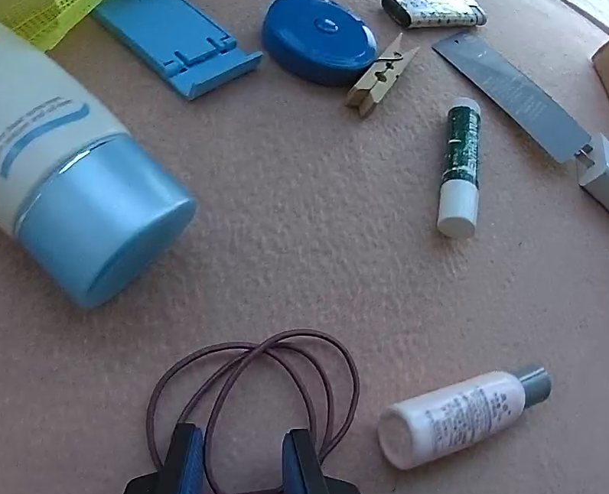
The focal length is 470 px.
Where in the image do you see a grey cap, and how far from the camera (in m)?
(534, 386), 0.155 m

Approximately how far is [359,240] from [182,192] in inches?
2.69

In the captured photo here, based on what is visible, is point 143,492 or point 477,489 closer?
point 143,492

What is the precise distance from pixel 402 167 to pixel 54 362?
0.145 m

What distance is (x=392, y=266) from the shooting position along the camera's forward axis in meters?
0.165

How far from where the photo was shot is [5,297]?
0.113 meters

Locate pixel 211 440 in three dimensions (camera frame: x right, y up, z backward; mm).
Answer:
(-25, -53, -119)

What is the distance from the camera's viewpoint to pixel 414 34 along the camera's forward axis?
0.234 metres

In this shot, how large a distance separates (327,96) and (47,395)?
0.151 meters

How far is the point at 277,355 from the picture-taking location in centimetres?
13.6

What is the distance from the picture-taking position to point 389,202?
0.176m

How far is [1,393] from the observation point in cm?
10.3

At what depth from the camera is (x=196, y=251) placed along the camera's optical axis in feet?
0.460

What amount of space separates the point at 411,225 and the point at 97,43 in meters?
0.140

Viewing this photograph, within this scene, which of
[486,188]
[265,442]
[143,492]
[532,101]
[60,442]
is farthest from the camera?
[532,101]

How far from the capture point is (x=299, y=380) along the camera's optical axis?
136 mm

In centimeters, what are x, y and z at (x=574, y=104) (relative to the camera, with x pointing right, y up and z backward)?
(19.2, 10.6, -28.4)

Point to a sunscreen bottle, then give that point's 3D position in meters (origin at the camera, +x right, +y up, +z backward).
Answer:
[24, 138], at (-0.071, 0.031, -0.105)

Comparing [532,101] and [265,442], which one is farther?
[532,101]
